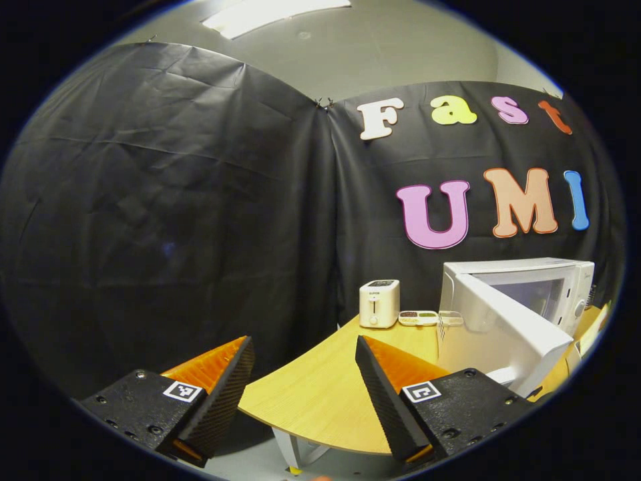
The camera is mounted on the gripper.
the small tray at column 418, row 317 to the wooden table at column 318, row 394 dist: 54.7 centimetres.
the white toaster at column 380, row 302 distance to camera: 65.5 centimetres.
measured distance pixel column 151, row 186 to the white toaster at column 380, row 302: 74.2 centimetres.
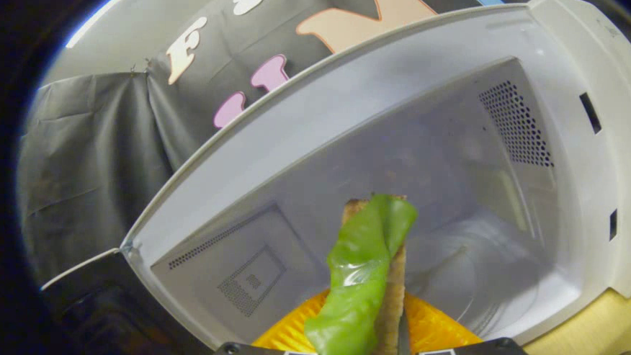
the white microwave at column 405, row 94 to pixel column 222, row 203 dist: 9.2 centimetres.
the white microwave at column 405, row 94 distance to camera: 7.3 centimetres.
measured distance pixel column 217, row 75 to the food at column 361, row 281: 76.3 centimetres.
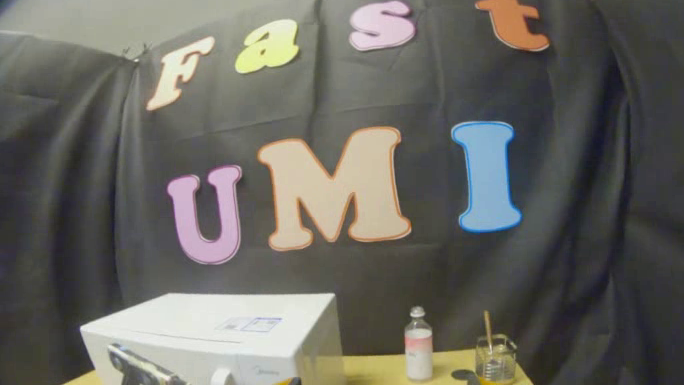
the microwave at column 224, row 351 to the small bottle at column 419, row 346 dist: 42.8 centimetres.
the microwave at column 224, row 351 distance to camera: 34.7 centimetres.
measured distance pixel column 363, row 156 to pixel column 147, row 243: 77.2 centimetres.
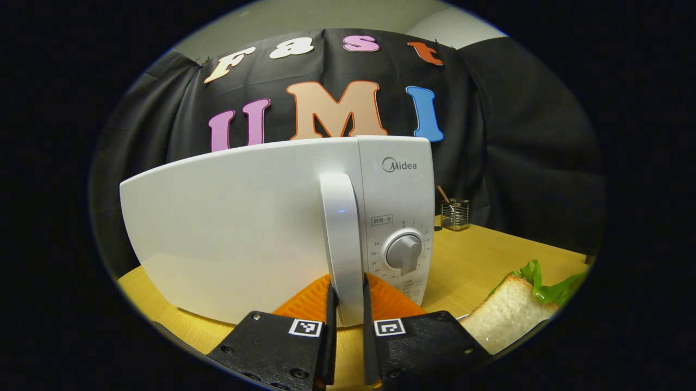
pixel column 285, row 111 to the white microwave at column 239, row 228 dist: 57.3 centimetres.
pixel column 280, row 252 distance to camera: 12.8 centimetres.
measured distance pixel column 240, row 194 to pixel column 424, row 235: 16.6 centimetres.
